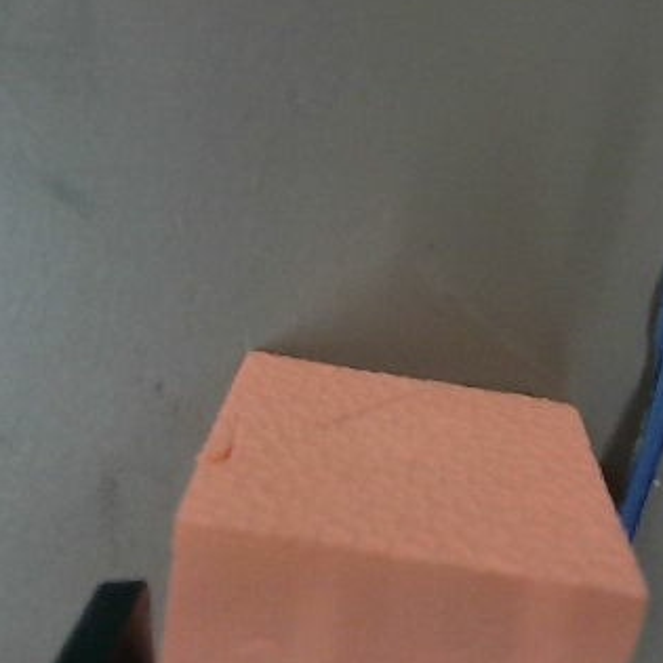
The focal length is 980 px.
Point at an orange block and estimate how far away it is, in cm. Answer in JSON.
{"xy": [405, 575], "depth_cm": 11.6}
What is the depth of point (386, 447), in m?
0.143
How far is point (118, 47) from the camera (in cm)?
16.2
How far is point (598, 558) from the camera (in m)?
0.122
